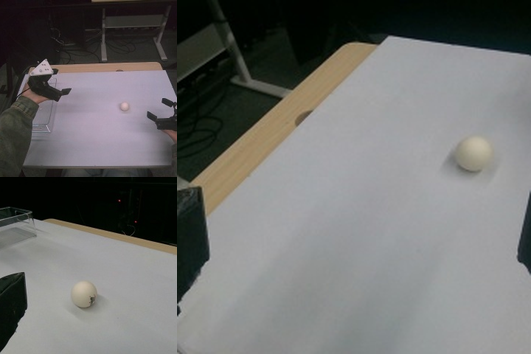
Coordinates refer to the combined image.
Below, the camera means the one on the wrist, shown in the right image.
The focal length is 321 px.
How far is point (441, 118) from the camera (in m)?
0.45
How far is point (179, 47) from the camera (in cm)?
160.3
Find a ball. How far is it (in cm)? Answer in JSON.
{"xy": [472, 153], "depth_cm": 35.2}
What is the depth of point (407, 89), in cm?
50.5
